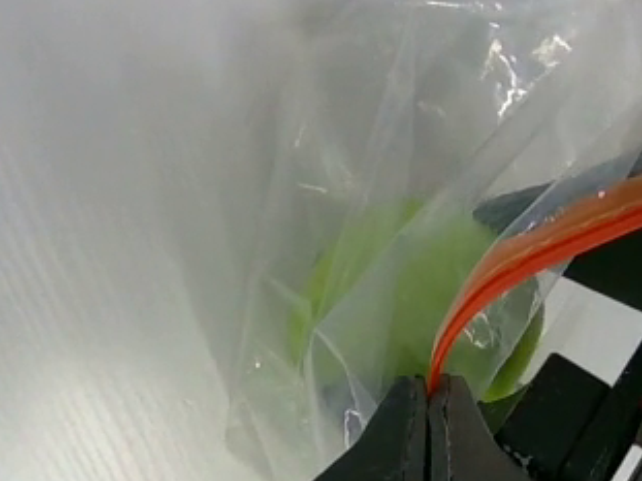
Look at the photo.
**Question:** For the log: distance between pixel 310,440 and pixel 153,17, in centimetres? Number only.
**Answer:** 15.2

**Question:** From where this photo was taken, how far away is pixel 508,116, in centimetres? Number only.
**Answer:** 31.0

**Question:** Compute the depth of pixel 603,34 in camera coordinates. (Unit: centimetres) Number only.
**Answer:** 32.4

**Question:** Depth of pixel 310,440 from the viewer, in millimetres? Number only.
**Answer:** 292

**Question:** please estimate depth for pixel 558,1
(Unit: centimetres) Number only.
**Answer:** 31.8

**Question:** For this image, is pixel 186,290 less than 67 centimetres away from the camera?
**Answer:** Yes.

